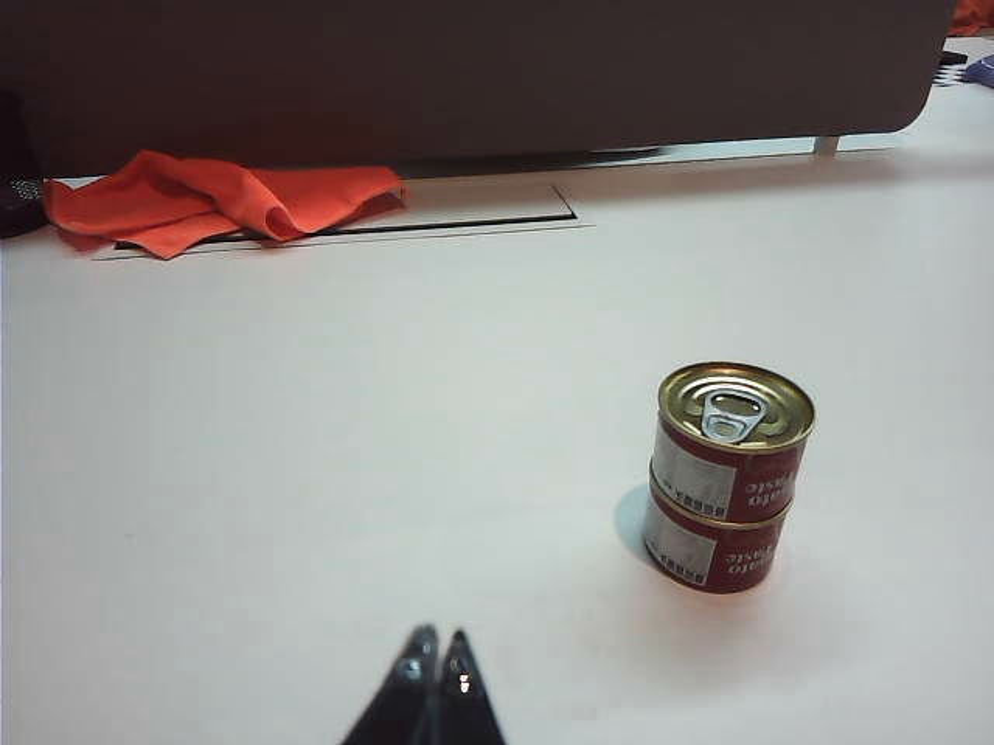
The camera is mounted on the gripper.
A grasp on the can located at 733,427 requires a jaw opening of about 5 cm.
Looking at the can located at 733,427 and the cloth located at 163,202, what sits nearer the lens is the can.
